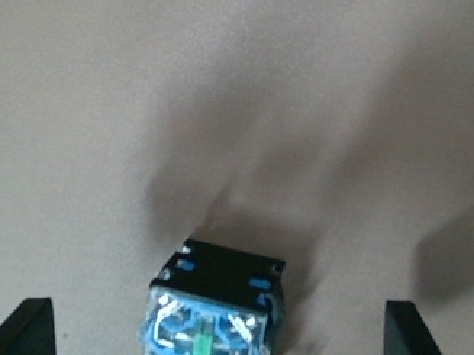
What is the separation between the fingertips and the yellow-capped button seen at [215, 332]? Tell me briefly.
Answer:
23 mm in a straight line.
